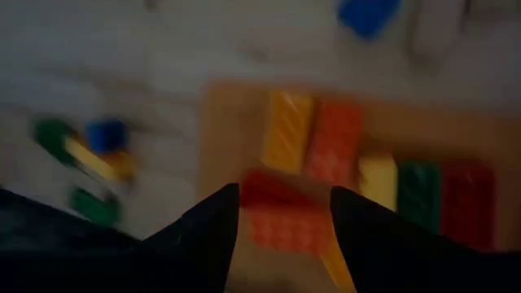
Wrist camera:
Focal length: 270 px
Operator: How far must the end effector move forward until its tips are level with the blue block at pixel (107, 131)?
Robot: Something like 17.7 centimeters.
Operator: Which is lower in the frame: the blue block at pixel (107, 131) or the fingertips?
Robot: In the frame, the fingertips appear lower than the blue block at pixel (107, 131).
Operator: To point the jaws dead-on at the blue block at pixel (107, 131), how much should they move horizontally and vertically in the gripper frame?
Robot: The sideways and vertical offset from the gripper's axis to the blue block at pixel (107, 131) is 17.9 centimeters to the left and 2.8 centimeters down.
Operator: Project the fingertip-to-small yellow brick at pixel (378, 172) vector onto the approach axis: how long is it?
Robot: The small yellow brick at pixel (378, 172) is 7.8 centimeters ahead.
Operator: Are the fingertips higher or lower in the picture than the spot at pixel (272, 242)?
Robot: In the picture, the fingertips appear higher than the spot at pixel (272, 242).
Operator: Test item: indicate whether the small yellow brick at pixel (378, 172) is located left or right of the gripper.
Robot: Easy: right.
